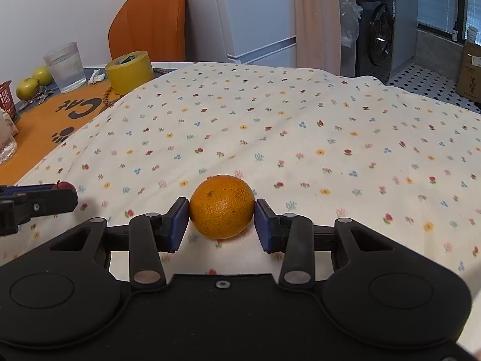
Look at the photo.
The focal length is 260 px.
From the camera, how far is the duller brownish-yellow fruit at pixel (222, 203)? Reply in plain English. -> The duller brownish-yellow fruit at pixel (222, 203) sits about 134 millimeters away.
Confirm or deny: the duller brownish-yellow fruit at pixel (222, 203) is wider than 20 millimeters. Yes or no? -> yes
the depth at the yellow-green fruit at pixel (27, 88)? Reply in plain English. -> Close to 524 millimeters.
